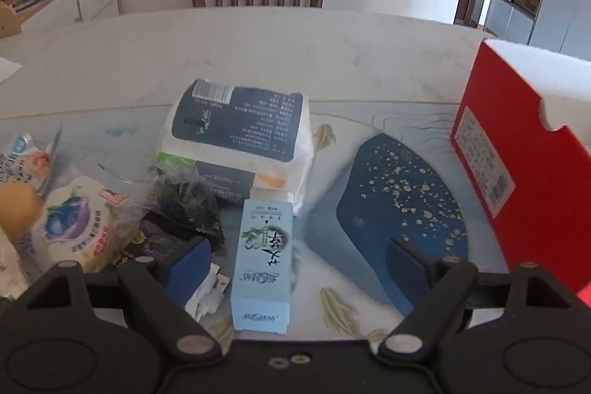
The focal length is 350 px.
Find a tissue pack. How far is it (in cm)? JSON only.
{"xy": [260, 299], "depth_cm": 16.7}
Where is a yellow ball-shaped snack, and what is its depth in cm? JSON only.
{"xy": [14, 203], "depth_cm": 18.4}
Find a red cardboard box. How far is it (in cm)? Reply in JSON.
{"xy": [573, 155], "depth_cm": 16.0}
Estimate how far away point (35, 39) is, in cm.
48.4
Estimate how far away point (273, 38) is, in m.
0.468
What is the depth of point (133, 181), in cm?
26.2
